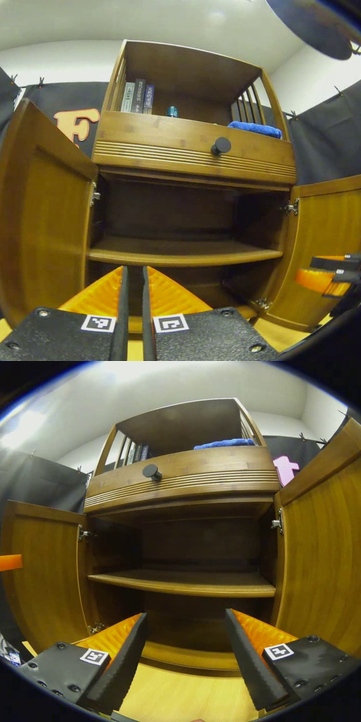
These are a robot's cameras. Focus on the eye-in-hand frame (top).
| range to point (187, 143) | 151 millimeters |
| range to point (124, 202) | 252 millimeters |
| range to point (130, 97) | 220 millimeters |
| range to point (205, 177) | 150 millimeters |
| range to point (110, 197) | 245 millimeters |
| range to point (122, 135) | 140 millimeters |
